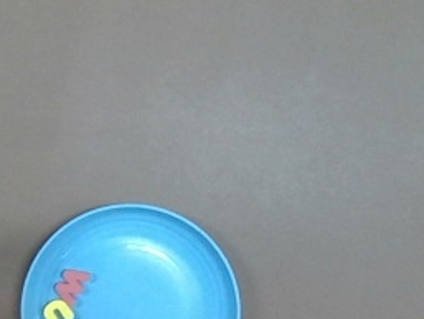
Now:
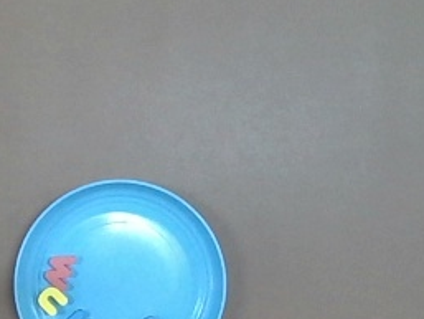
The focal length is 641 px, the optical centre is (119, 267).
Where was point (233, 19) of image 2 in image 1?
[298, 63]
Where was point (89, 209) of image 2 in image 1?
[113, 228]
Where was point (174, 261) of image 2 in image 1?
[189, 298]
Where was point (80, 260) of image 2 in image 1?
[94, 278]
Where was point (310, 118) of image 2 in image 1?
[356, 179]
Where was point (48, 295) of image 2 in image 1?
[55, 307]
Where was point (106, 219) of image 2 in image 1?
[128, 241]
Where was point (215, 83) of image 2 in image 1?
[266, 125]
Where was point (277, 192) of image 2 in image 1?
[307, 248]
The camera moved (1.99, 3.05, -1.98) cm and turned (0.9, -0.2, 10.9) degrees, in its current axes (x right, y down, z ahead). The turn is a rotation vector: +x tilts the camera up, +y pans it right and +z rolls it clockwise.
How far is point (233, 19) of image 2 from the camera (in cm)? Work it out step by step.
In image 1: (298, 63)
Lens distortion: small
Corrected for the turn = (298, 63) rotated by (-0.9, 0.2, -10.9) degrees = (259, 44)
Parallax in x = 259 - 233 = 26 px
Pixels from centre = 259 - 119 = 140 px
Depth = (focal length * move right - pixels from centre * move ahead) / parallax = (641 * 1.99 - 140 * (-1.98)) / 26 = (1275.59 - (-277.2)) / 26 = 1552.79 / 26 = 59.7 cm
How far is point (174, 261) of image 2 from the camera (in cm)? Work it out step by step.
In image 1: (189, 298)
Lens distortion: small
Corrected for the turn = (189, 298) rotated by (-0.9, 0.2, -10.9) degrees = (197, 294)
Parallax in y = 294 - 261 = 33 px
Pixels from centre = 294 - 267 = 27 px
Depth = (focal length * move down - pixels from centre * move ahead) / parallax = (641 * 3.05 - 27 * (-1.98)) / 33 = (1955.05 - (-53.46)) / 33 = 2008.51 / 33 = 60.9 cm
